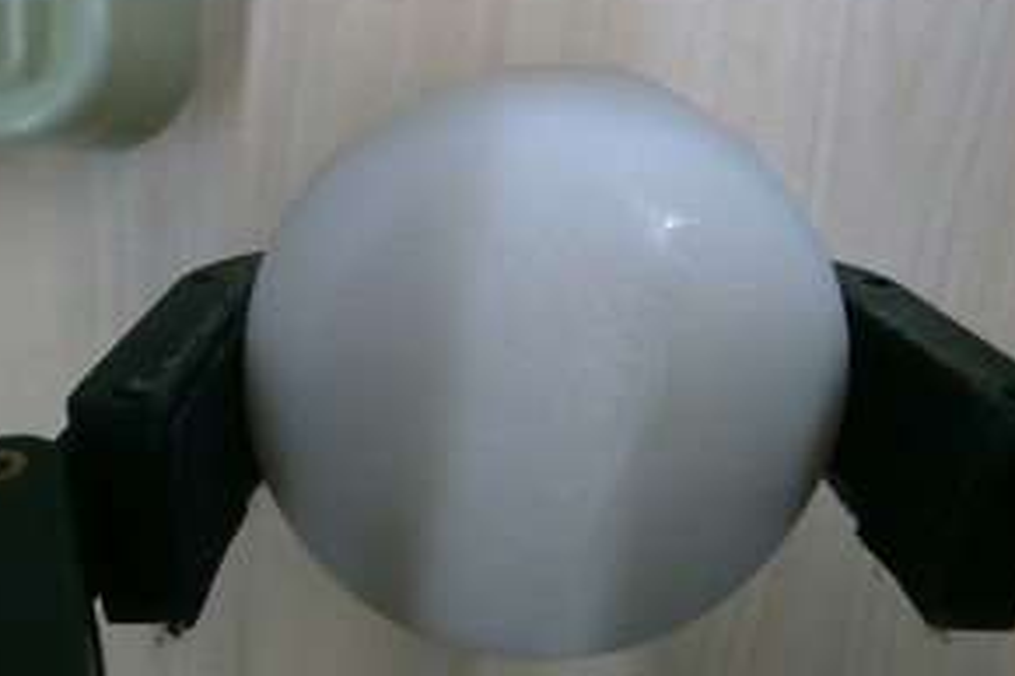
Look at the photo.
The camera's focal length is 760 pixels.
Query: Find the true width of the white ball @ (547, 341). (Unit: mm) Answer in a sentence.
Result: A grasp on the white ball @ (547, 341) requires a jaw opening of about 62 mm.
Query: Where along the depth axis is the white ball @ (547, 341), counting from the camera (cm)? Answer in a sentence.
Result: The range from the camera to the white ball @ (547, 341) is 7.3 cm.
